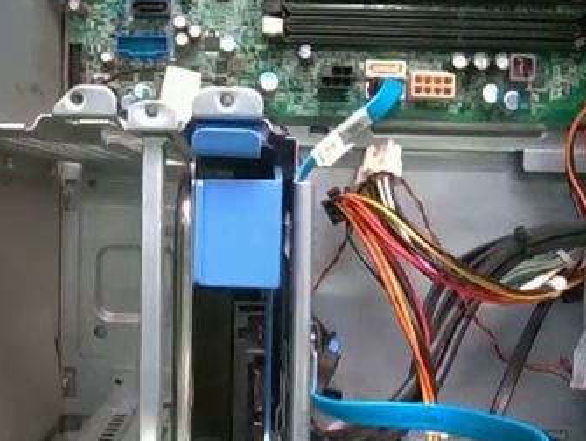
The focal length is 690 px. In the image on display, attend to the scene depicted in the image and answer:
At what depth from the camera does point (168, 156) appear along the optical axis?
178 mm

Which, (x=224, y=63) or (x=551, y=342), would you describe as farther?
(x=551, y=342)

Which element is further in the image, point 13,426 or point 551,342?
point 551,342

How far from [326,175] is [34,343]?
149mm

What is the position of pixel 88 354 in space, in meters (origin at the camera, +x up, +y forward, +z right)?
(-0.064, 0.324, -0.098)

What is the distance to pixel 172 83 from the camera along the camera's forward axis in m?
0.258

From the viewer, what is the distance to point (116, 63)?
0.304m

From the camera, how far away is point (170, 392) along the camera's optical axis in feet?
0.590

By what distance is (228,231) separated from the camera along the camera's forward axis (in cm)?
17.1

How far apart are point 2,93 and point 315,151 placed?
0.377ft

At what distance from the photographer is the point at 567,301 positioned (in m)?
0.330

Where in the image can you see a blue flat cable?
(411, 415)

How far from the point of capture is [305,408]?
0.184 meters

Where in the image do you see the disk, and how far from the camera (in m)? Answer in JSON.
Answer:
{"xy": [235, 237], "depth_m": 0.171}

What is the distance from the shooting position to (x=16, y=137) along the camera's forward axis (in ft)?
0.600

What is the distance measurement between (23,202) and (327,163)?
11.8 cm

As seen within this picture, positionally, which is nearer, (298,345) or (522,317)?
(298,345)

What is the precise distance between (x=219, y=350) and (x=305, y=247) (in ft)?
0.114

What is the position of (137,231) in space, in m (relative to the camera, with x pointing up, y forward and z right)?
(-0.005, 0.326, -0.074)
